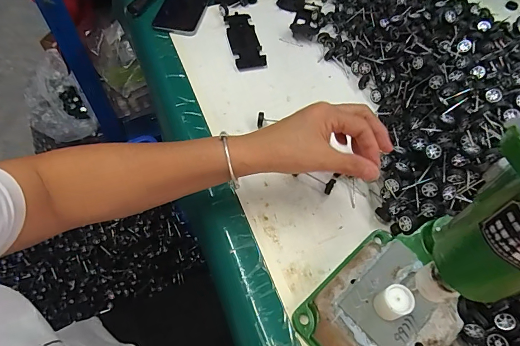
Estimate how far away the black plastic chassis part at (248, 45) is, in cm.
57.8
